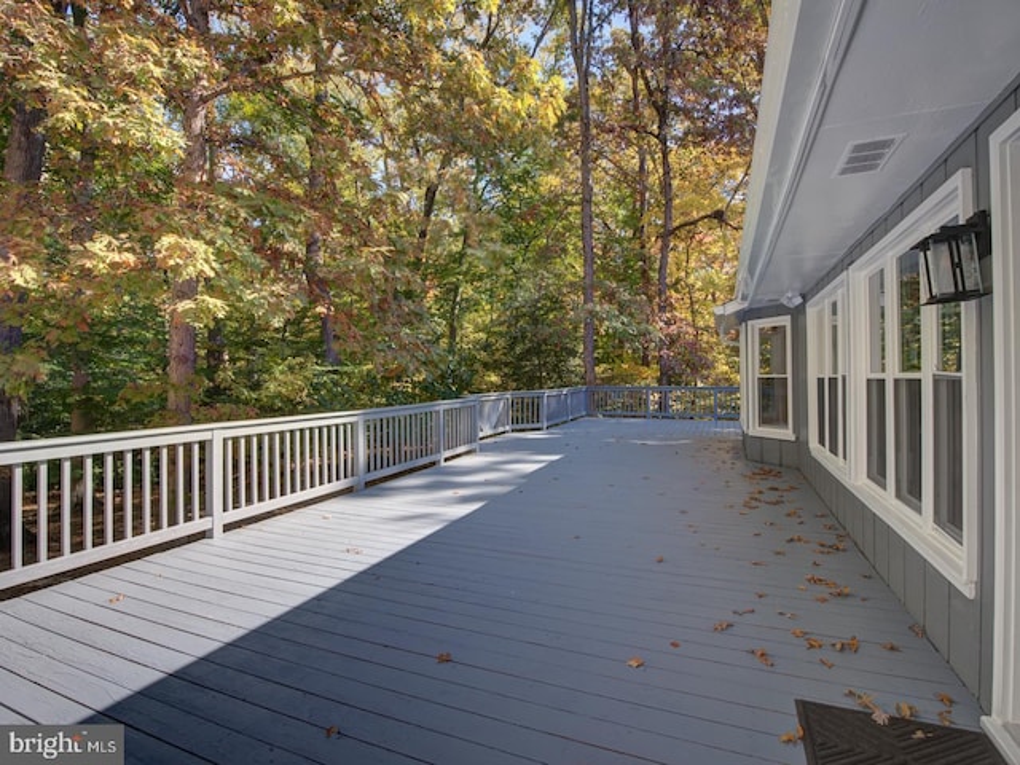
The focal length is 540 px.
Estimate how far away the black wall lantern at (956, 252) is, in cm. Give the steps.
Edge pixels: (974, 212), (974, 300)
Real span ≈ 32.7 cm
Span in the image = 300 − 212 = 88 px
Distance from the camera = focal length × real span / span in the image = 540 × 32.7 / 88 = 200.7 cm
